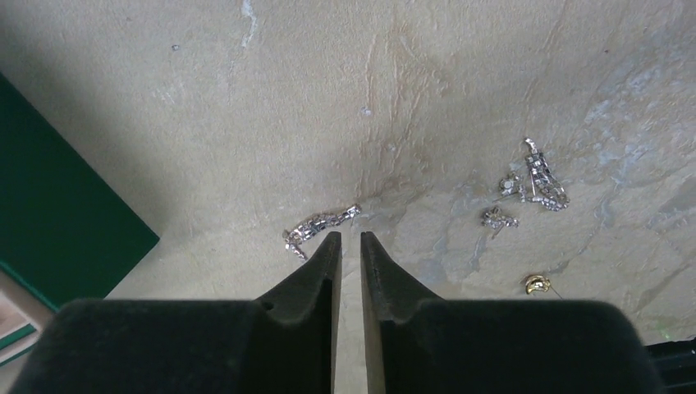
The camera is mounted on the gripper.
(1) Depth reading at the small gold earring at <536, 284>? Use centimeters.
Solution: 18.4 centimetres
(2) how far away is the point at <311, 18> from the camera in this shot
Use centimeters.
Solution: 13.5 centimetres
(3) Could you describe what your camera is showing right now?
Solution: I'm looking down at a pale, stained and scuffed surface, with my two dark gripper fingers at the bottom of the view. A few small, shiny silver pieces that look like jewellery are scattered about, along with a little gold-coloured piece at the lower right. At the left edge there is part of a dark green object with straight edges.
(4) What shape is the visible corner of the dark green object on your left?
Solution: It comes to a sharp, roughly right-angled corner with straight edges.
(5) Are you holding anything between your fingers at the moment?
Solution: No, nothing is gripped.
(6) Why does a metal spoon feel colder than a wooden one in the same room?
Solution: Metal conducts heat away from your hand faster than wood does, so it feels colder even at the same temperature.
